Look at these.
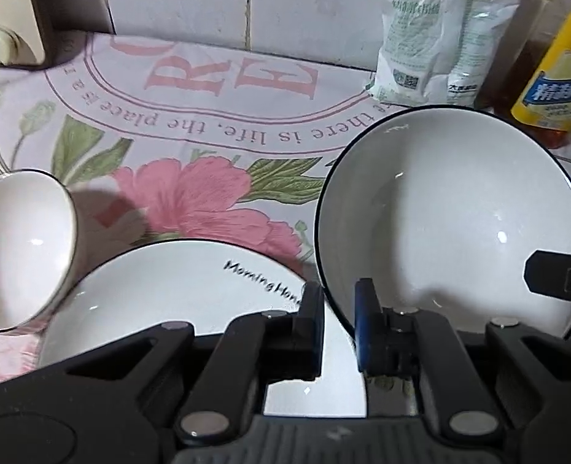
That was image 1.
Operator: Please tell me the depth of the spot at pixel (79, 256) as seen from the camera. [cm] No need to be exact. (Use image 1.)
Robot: 28 cm
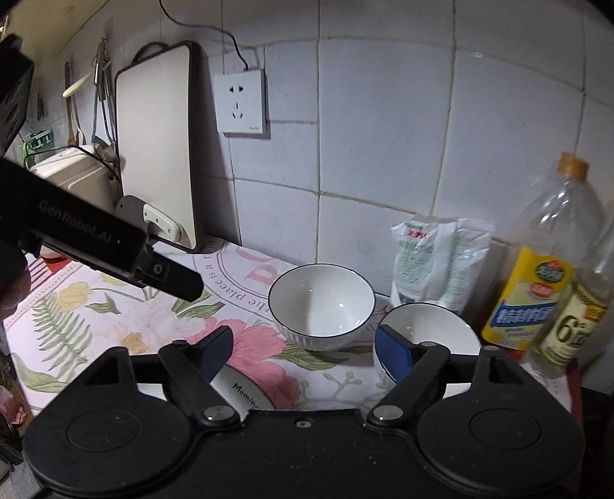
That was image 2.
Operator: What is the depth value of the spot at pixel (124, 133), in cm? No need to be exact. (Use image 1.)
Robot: 38 cm
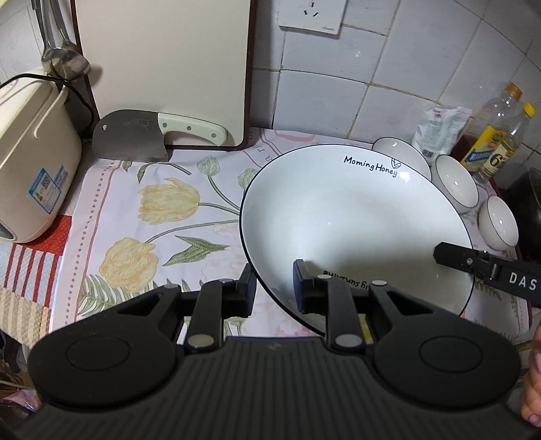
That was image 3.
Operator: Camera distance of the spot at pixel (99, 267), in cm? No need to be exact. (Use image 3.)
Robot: 29 cm
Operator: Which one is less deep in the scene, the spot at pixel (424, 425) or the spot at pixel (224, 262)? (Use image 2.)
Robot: The spot at pixel (424, 425)
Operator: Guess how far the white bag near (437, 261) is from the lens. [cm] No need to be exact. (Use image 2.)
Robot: 30 cm
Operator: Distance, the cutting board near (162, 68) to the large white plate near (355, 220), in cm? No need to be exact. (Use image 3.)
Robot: 32 cm
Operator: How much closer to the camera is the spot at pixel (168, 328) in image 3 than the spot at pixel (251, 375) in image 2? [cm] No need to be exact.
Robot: 23 cm
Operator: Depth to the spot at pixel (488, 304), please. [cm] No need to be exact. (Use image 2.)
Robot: 31 cm
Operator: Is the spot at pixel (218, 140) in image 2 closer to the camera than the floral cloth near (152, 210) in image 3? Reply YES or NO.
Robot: NO
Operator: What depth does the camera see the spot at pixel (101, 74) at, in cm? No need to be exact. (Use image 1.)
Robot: 41 cm
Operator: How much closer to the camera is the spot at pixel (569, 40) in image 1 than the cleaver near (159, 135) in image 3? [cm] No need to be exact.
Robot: 9 cm
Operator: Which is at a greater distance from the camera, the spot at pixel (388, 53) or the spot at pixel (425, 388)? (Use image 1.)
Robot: The spot at pixel (388, 53)
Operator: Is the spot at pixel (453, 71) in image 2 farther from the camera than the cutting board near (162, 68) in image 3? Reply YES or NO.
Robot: NO
